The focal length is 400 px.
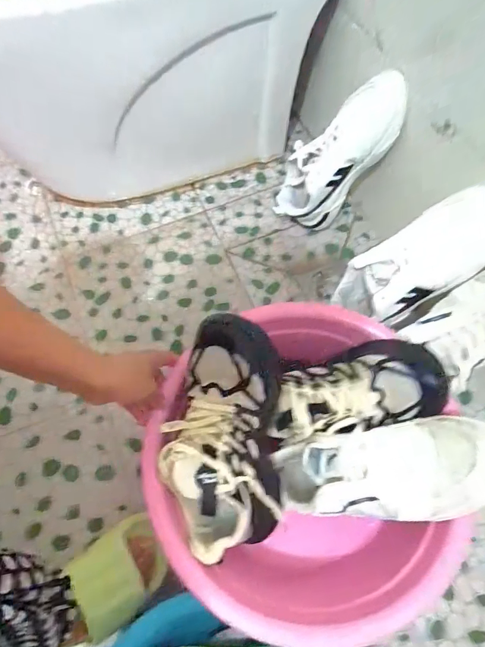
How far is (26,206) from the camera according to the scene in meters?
0.861

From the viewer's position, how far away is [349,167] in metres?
0.678

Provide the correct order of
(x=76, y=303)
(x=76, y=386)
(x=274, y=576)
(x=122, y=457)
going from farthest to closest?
(x=76, y=303), (x=122, y=457), (x=274, y=576), (x=76, y=386)

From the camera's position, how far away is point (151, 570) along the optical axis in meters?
0.545

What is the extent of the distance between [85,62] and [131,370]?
46.6cm

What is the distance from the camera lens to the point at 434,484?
43.2 cm

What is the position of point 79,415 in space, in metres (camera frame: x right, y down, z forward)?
(-0.269, 0.152, 0.671)

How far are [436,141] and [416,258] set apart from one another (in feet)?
1.397

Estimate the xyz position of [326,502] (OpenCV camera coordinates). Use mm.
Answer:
(99, 212, 478)

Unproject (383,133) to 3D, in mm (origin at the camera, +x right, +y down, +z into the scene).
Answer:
(219, -294, 627)

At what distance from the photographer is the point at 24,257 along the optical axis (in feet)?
2.620

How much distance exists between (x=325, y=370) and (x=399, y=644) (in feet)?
1.225

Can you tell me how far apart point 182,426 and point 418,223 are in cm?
42.7

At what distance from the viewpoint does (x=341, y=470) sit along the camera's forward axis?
18.99 inches

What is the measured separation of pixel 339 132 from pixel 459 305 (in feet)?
1.110

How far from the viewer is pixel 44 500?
612 millimetres

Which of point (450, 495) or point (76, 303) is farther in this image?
point (76, 303)

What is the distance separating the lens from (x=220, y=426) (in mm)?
446

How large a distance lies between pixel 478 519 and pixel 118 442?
559mm

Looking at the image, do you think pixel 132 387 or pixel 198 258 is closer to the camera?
pixel 132 387

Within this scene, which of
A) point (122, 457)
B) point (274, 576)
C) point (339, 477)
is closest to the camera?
point (339, 477)

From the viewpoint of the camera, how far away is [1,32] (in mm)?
529

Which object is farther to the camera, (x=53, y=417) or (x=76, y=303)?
(x=76, y=303)
